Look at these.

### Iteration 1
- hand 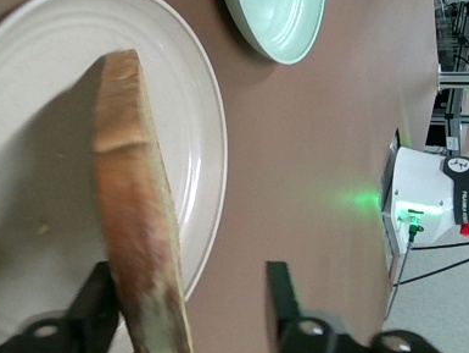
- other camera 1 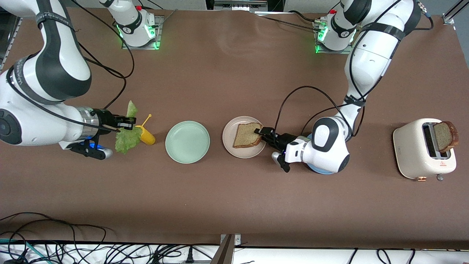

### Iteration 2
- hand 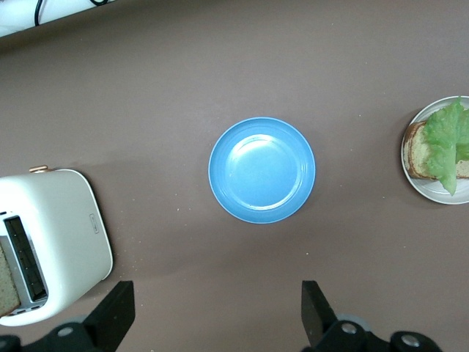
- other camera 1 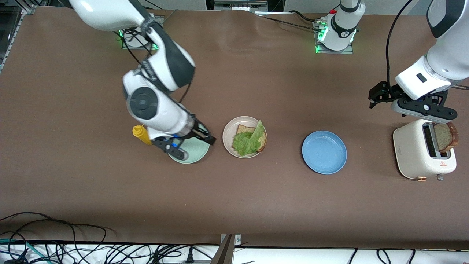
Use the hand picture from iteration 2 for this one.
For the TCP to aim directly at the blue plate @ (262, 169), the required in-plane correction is 6 cm right and 5 cm up.
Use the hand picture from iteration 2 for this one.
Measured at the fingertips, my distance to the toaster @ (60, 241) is 37 cm.
